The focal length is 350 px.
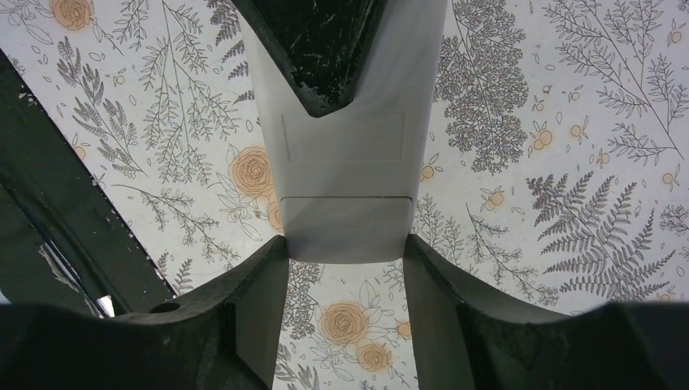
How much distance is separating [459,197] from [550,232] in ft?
0.273

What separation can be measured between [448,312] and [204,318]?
49 millimetres

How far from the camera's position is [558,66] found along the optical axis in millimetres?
263

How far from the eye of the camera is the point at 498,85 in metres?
0.266

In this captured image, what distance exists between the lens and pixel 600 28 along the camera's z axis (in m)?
0.259

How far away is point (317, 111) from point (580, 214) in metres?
0.277

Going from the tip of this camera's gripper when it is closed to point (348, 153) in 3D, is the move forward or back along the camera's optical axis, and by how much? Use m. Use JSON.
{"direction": "back", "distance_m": 0.034}

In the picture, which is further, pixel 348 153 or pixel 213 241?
pixel 213 241

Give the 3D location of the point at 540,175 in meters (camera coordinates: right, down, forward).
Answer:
(0.154, -0.019, 0.279)

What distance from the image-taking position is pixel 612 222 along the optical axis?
0.287 meters

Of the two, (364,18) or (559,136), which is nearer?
(364,18)

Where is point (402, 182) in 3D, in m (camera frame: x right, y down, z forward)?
(0.019, -0.006, 0.124)

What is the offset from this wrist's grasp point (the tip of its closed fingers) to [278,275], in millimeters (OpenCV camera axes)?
(-22, 7, -32)

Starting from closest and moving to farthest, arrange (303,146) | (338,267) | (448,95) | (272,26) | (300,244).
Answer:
(272,26) → (303,146) → (300,244) → (448,95) → (338,267)

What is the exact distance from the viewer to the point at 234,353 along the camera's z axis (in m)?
0.073

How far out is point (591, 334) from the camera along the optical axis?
0.036 m

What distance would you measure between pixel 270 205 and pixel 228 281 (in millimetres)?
189

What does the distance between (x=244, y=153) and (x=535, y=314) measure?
0.800 ft

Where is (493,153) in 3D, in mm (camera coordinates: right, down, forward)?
(114, -36, 275)

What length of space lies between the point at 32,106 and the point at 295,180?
26.9 cm

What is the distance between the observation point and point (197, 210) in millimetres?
280

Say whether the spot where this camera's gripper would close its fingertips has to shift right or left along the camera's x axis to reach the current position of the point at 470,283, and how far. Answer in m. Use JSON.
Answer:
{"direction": "right", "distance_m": 0.033}

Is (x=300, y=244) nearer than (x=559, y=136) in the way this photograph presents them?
Yes

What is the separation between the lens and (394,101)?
0.343 ft

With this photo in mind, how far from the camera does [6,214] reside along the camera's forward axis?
27.4 cm

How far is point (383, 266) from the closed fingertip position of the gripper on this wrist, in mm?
150

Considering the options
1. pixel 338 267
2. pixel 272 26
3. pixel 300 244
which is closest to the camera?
pixel 272 26
